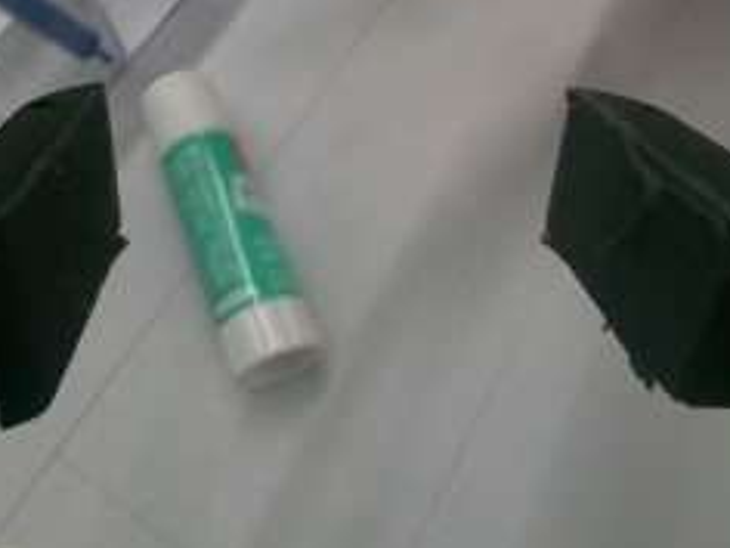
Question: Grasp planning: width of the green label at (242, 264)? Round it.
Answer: 0.02 m

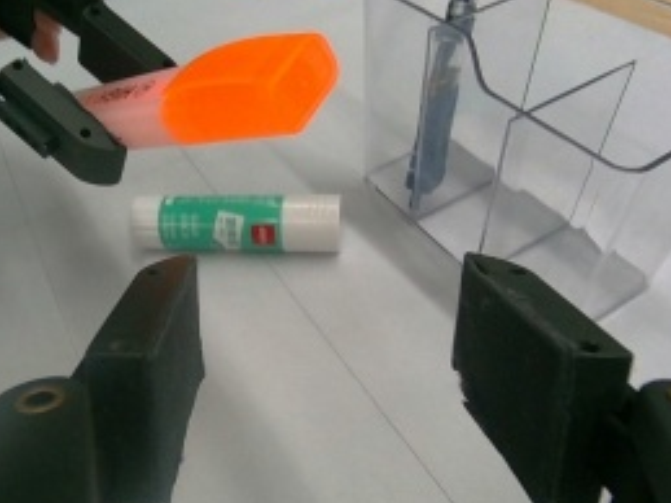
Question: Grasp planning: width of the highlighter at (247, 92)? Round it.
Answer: 0.02 m

